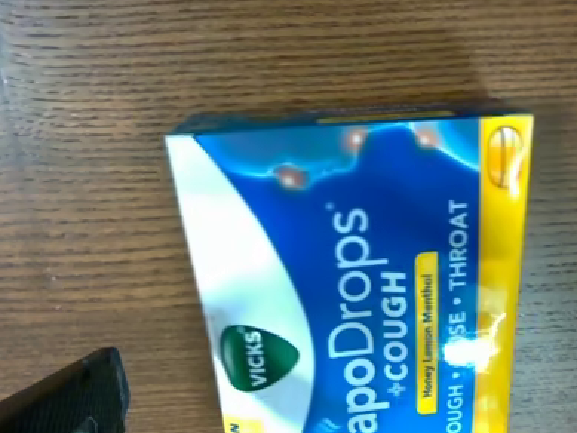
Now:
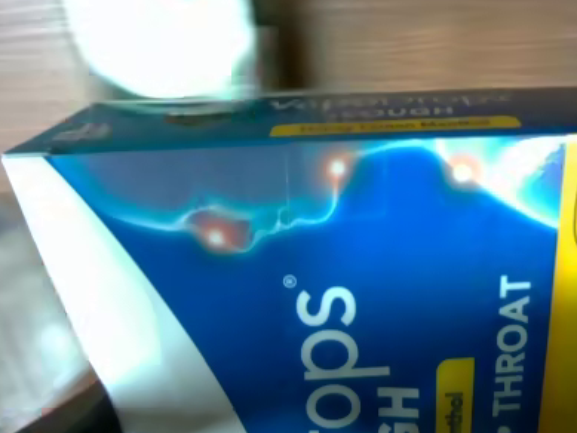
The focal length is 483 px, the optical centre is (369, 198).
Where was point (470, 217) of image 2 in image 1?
moved
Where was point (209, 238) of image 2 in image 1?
moved
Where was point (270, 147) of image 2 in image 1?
moved
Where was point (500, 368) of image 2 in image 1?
moved
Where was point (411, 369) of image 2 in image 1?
moved
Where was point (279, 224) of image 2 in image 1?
moved
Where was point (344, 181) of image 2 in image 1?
moved
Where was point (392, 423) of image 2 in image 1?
moved
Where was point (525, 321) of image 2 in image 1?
moved
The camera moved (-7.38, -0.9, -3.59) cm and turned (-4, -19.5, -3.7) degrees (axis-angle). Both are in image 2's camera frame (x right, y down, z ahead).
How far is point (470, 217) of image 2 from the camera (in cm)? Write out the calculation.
In image 1: it moved, so can't triangulate
Depth by eye ~ 6.2 cm
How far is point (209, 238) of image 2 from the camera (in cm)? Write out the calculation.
In image 1: it moved, so can't triangulate
Depth by eye ~ 6.2 cm
